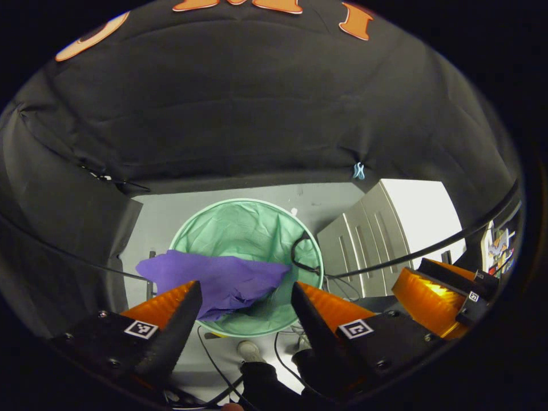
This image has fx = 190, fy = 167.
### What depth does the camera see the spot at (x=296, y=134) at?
About 0.776 m

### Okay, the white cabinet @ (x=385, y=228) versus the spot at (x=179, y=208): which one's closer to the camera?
The white cabinet @ (x=385, y=228)

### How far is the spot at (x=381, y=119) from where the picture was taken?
About 0.682 m

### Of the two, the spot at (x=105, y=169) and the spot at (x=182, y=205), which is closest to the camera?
The spot at (x=105, y=169)

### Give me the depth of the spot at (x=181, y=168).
About 0.848 m

